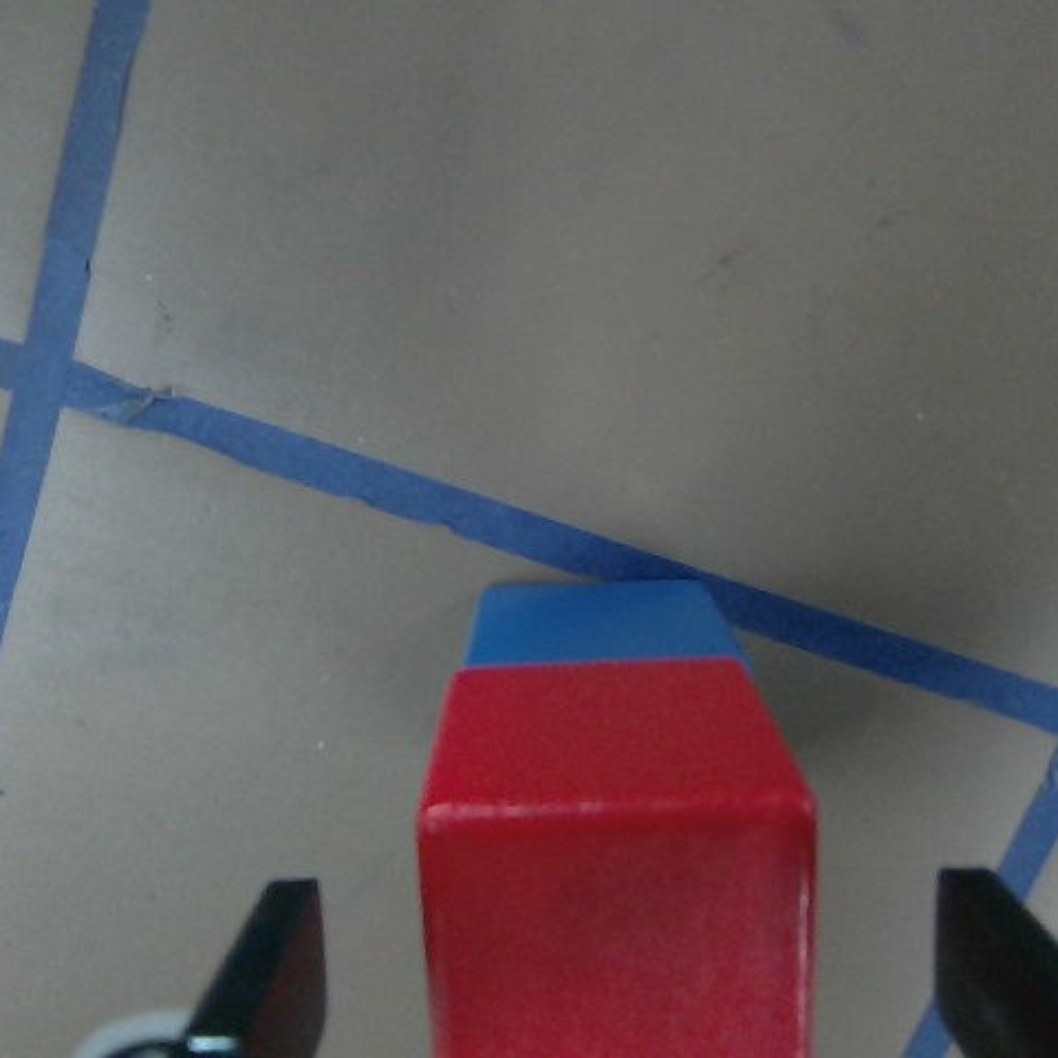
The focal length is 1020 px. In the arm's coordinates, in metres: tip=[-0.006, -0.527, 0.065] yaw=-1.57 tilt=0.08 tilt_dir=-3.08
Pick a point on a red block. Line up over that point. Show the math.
Red block: pixel (618, 821)
Going straight down, the gripper lands at: (624, 905)
Gap right in the picture ≈ -0.003 m
Gap up in the picture ≈ 0.027 m
Picture right, in the arm's axes = (cos(yaw), sin(yaw)) = (cos(-1.57), sin(-1.57)) = (0.001, -1.000)
Picture up, in the arm's axes = (-sin(yaw), cos(yaw)) = (1.000, 0.001)
Move = gap right × picture right + gap up × picture up = -0.003 × (0.001, -1.000) + 0.027 × (1.000, 0.001) = (0.027, 0.003) m
Goal = tip + move = (-0.006, -0.527) + (0.027, 0.003) = (0.021, -0.524) m
Length of the move = √(0.027² + 0.003²) = 0.027 m
Lined up before moving (within 0.02 m)? 0.027 ≥ 0.02, so no
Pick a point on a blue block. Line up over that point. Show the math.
Blue block: pixel (642, 618)
Going straight down, the gripper lands at: (624, 905)
Gap right in the picture ≈ 0.007 m
Gap up in the picture ≈ 0.035 m
Picture right, in the arm's axes = (cos(yaw), sin(yaw)) = (cos(-1.57), sin(-1.57)) = (0.001, -1.000)
Picture up, in the arm's axes = (-sin(yaw), cos(yaw)) = (1.000, 0.001)
Move = gap right × picture right + gap up × picture up = 0.007 × (0.001, -1.000) + 0.035 × (1.000, 0.001) = (0.035, -0.007) m
Goal = tip + move = (-0.006, -0.527) + (0.035, -0.007) = (0.029, -0.534) m
Length of the move = √(0.035² + (-0.007)²) = 0.036 m
Lined up before moving (within 0.02 m)? 0.036 ≥ 0.02, so no
